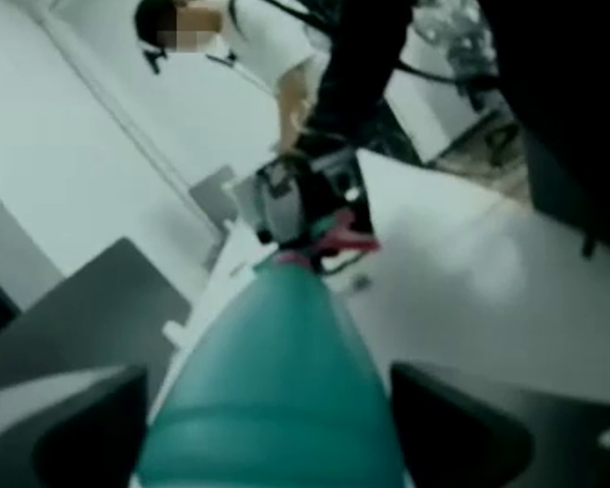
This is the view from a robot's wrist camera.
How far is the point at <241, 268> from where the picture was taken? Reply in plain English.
The point at <241, 268> sits about 0.682 m away.
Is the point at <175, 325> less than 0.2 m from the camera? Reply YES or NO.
NO.
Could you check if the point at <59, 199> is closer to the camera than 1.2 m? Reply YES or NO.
YES.
